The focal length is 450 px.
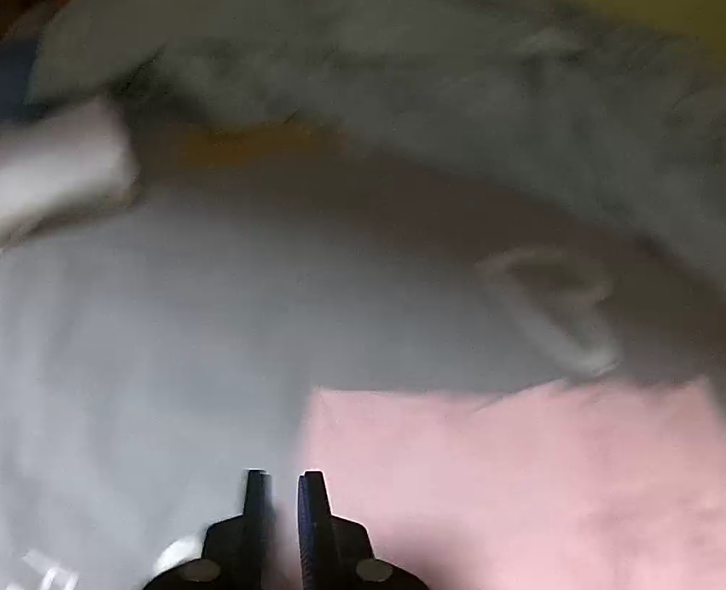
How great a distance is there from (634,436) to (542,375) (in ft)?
0.21

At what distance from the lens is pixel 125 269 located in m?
0.22

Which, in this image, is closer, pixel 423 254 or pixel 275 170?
pixel 423 254

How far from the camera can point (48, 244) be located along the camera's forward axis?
227 mm

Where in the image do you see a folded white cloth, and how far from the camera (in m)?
(24,189), 0.214 m

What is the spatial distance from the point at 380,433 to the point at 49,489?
0.444 ft

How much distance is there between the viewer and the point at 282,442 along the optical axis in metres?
0.17

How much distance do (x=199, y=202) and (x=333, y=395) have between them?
0.18 metres

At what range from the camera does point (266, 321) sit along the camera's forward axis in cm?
21.5

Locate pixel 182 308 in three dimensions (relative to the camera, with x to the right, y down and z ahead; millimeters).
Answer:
(-89, 5, 209)

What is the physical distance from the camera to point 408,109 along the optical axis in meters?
0.44

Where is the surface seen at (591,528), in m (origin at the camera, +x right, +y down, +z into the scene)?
(0.107, 0.095, 0.159)

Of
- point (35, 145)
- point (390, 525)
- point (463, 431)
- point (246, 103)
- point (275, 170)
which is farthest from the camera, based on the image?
point (246, 103)

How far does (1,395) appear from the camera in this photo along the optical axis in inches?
5.68

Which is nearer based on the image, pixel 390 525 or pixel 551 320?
pixel 390 525

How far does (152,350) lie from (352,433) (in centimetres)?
9.7

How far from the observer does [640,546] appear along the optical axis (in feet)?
0.51

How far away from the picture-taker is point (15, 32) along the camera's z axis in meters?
0.54
